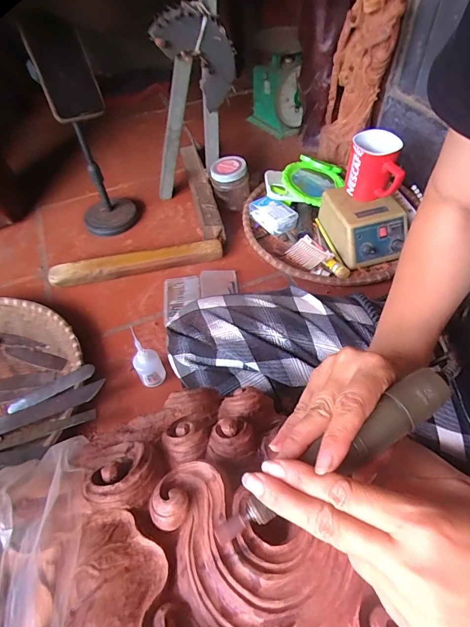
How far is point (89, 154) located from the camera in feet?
2.112

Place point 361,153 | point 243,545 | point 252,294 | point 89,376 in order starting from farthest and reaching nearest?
1. point 361,153
2. point 89,376
3. point 252,294
4. point 243,545

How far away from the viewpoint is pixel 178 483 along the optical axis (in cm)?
25.0

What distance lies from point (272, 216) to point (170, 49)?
301mm

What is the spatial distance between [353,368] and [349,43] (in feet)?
2.217

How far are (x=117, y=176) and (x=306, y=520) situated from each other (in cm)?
90.1

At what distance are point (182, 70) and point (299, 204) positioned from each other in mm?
305

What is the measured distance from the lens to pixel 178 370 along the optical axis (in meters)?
0.450

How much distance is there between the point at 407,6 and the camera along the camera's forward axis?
62.1cm

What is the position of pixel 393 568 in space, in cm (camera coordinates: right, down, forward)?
(7.3, 11.7, 17.1)

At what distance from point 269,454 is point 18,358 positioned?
0.456 metres

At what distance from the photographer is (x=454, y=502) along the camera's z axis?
0.612 feet

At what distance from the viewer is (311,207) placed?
0.708 metres

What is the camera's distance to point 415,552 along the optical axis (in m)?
0.168

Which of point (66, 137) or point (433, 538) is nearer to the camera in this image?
point (433, 538)

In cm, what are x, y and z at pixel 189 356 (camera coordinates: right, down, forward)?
(-5.1, 4.9, 41.8)

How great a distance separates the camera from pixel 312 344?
0.399 meters

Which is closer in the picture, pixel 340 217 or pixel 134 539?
pixel 134 539

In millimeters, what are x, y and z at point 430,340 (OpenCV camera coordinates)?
(167, 23, 318)

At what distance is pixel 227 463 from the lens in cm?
27.1

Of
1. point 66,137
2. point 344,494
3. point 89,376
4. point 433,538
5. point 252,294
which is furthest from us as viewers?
point 66,137

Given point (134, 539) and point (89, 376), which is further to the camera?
point (89, 376)

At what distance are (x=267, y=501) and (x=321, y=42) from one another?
790 millimetres
